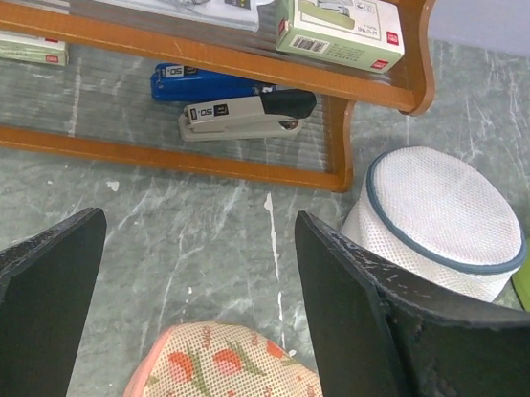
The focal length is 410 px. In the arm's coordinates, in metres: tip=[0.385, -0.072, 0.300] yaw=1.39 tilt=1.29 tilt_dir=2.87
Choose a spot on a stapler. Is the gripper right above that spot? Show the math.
Stapler: at (266, 115)
Spot straight below the gripper: (125, 294)
Offset right in the image ~ 0.128 m
Offset up in the image ~ 0.185 m
Image right, in the arm's axes = (cos(yaw), sin(yaw)) = (cos(1.39), sin(1.39)) = (0.180, 0.984)
Image up, in the arm's axes = (-sin(yaw), cos(yaw)) = (-0.984, 0.180)
Move = offset right * image right + offset up * image up = 0.128 * (0.180, 0.984) + 0.185 * (-0.984, 0.180) = (-0.159, 0.159) m
Goal = tip + move = (0.385, -0.072) + (-0.159, 0.159) = (0.226, 0.087) m
Distance to move = sqrt((-0.159)**2 + 0.159**2) = 0.225 m
Lined up (within 0.02 m)? 0.225 >= 0.02, so no
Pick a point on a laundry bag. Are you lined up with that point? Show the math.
Laundry bag: at (432, 219)
Spot straight below the gripper: (125, 294)
Offset right in the image ~ 0.280 m
Offset up in the image ~ 0.069 m
Image right, in the arm's axes = (cos(yaw), sin(yaw)) = (cos(1.39), sin(1.39)) = (0.180, 0.984)
Image up, in the arm's axes = (-sin(yaw), cos(yaw)) = (-0.984, 0.180)
Move = offset right * image right + offset up * image up = 0.280 * (0.180, 0.984) + 0.069 * (-0.984, 0.180) = (-0.017, 0.288) m
Goal = tip + move = (0.385, -0.072) + (-0.017, 0.288) = (0.368, 0.216) m
Distance to move = sqrt((-0.017)**2 + 0.288**2) = 0.289 m
Lined up (within 0.02 m)? 0.289 >= 0.02, so no
